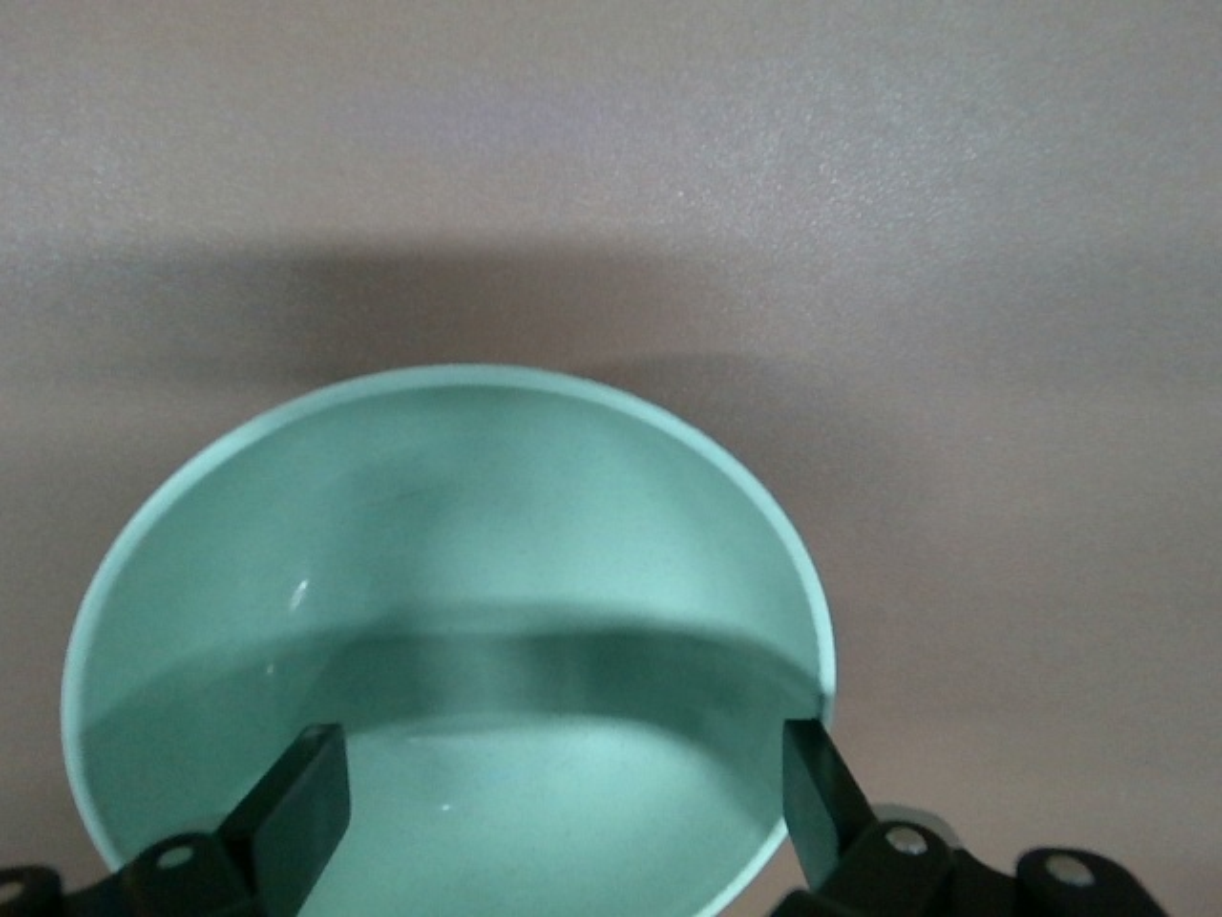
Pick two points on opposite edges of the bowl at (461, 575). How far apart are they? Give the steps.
Physical span ≈ 13.9 cm
Edges: (71, 641), (833, 641)
Apparent span = 833 - 71 = 762 px
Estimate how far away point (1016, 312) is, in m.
0.159
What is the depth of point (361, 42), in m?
0.145
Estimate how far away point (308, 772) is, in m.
0.131
